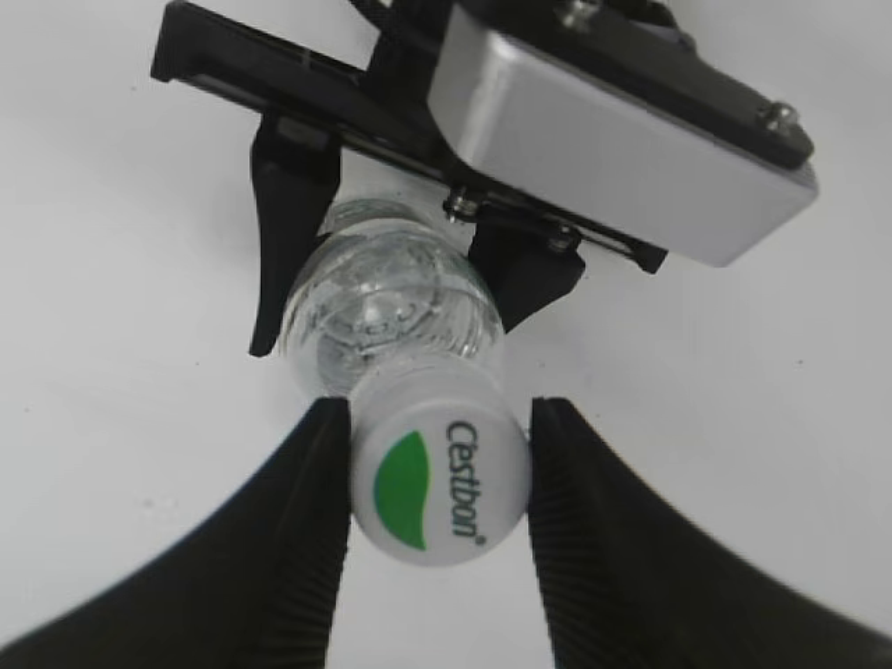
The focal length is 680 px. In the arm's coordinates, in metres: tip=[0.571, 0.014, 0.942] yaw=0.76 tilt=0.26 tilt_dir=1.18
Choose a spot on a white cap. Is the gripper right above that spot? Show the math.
White cap: at (436, 475)
Where the gripper would land: (443, 452)
Gap right in the image ≈ -0.004 m
Gap up in the image ≈ 0.002 m
Image right, in the arm's axes = (cos(yaw), sin(yaw)) = (cos(0.76), sin(0.76)) = (0.725, 0.689)
Image up, in the arm's axes = (-sin(yaw), cos(yaw)) = (-0.689, 0.725)
Move = gap right × image right + gap up × image up = -0.004 × (0.725, 0.689) + 0.002 × (-0.689, 0.725) = (-0.004, -0.001) m
Goal = tip + move = (0.571, 0.014) + (-0.004, -0.001) = (0.567, 0.013) m
Distance to move = √((-0.004)² + (-0.001)²) = 0.004 m
Lined up (within 0.02 m)? 0.004 < 0.02, so yes
